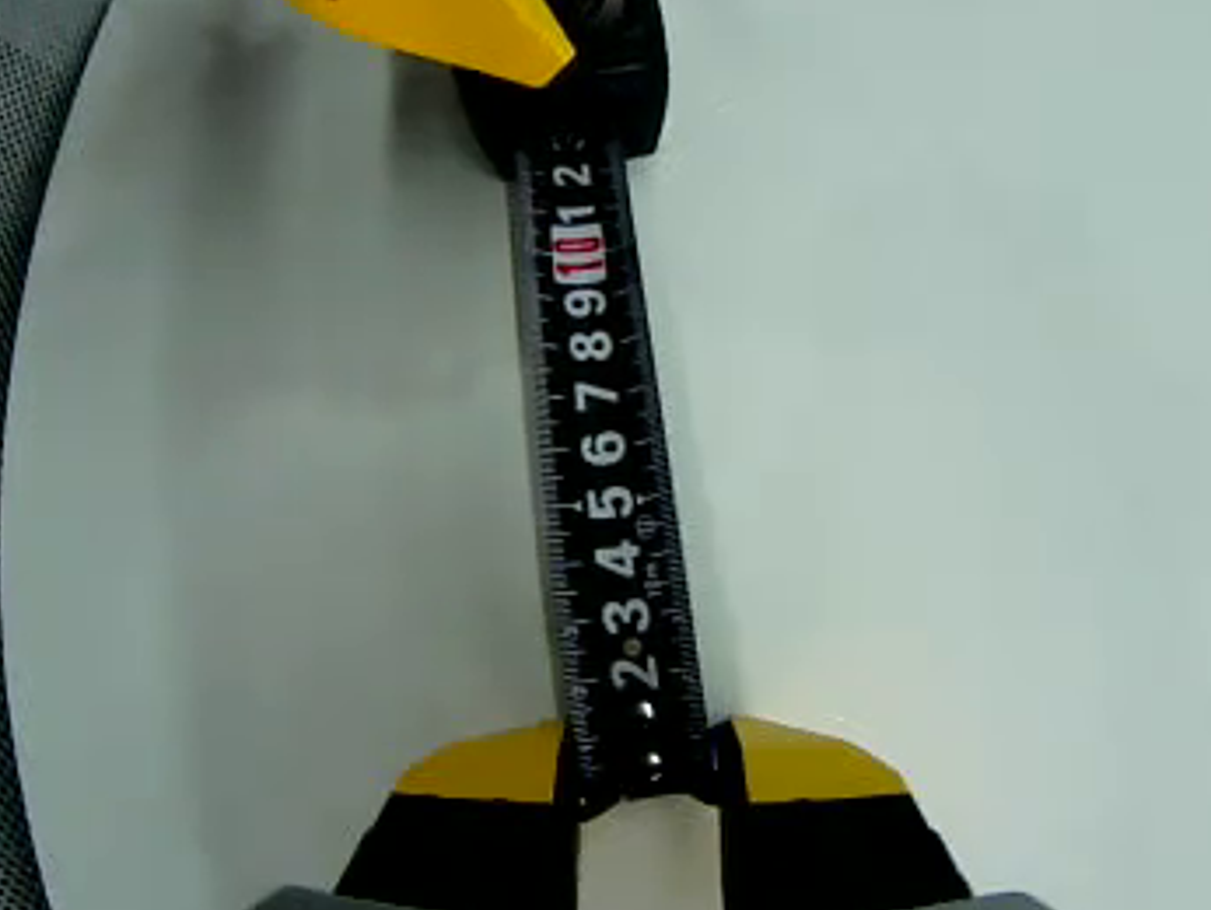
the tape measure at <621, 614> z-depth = 11.8cm
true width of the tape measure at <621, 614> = 2.3cm
